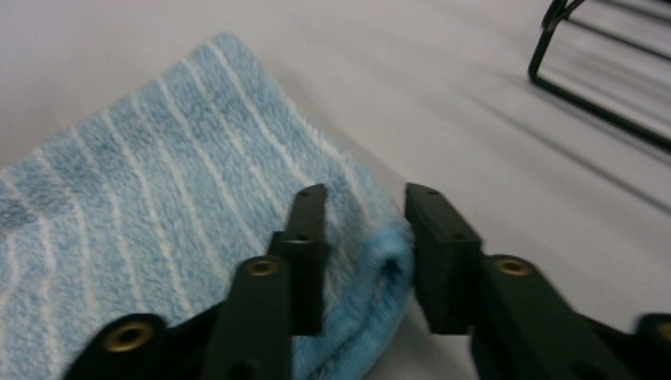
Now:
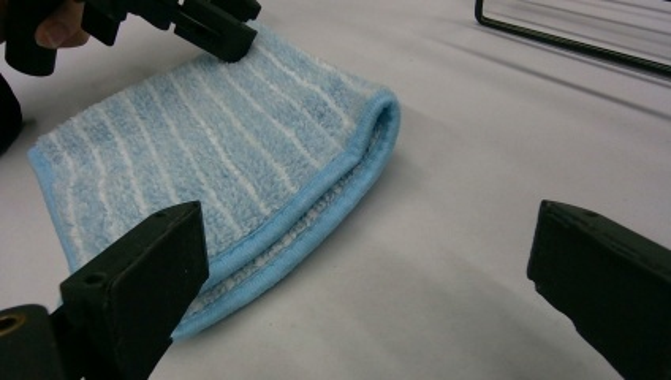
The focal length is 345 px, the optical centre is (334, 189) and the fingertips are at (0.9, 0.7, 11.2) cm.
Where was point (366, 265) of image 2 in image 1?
out of view
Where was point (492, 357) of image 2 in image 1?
out of view
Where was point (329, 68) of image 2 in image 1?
[331, 152]
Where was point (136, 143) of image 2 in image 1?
[65, 229]
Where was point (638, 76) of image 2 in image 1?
out of view
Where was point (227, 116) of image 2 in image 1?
[186, 211]
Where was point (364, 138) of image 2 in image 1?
[366, 296]
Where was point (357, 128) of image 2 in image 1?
[355, 279]
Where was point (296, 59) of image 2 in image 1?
[288, 126]
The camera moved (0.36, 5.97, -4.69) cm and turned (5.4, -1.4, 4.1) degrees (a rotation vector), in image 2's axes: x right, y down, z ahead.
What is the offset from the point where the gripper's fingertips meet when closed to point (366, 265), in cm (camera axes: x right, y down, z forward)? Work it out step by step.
In image 1: out of view, so can't triangulate
Depth by eye ≈ 13.8 cm
Right of the camera = (x − centre x) × depth ÷ focal length = (366 − 334) × 13.8 ÷ 345 = 1.3 cm
Down from the camera = (y − centre y) × depth ÷ focal length = (265 − 189) × 13.8 ÷ 345 = 3.0 cm
From the fingertips = (right, down, depth) − fingertips = (1.3, 3.0, 13.8) − (0.9, 0.7, 11.2) = (0.4, 2.3, 2.6) cm
Between the fingers? no
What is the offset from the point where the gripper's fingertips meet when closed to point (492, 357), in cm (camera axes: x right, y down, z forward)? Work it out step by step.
In image 1: out of view, so can't triangulate
Depth by eye ≈ 11.1 cm
Right of the camera = (x − centre x) × depth ÷ focal length = (492 − 334) × 11.1 ÷ 345 = 5.1 cm
Down from the camera = (y − centre y) × depth ÷ focal length = (357 − 189) × 11.1 ÷ 345 = 5.4 cm
From the fingertips = (right, down, depth) − fingertips = (5.1, 5.4, 11.1) − (0.9, 0.7, 11.2) = (4.2, 4.7, -0.1) cm
Between the fingers? no
